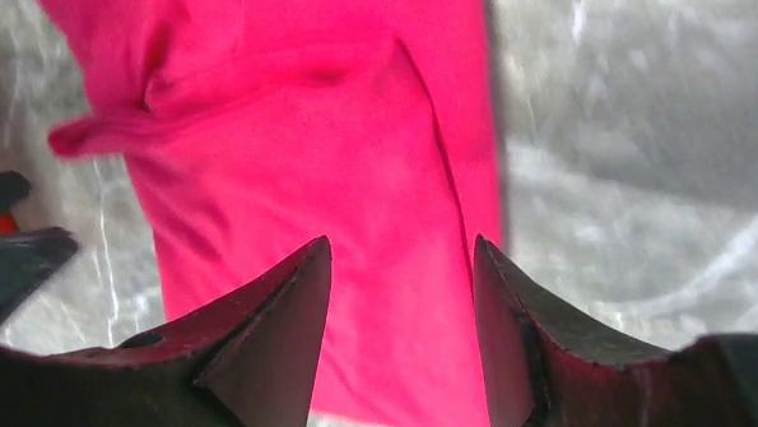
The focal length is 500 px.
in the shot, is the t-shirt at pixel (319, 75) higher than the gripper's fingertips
Yes.

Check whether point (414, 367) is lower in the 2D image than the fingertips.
Yes.

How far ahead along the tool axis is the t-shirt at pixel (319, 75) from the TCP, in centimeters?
Around 5.9 centimeters forward.

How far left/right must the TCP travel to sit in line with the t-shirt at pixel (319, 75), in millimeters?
29 millimeters left, approximately.

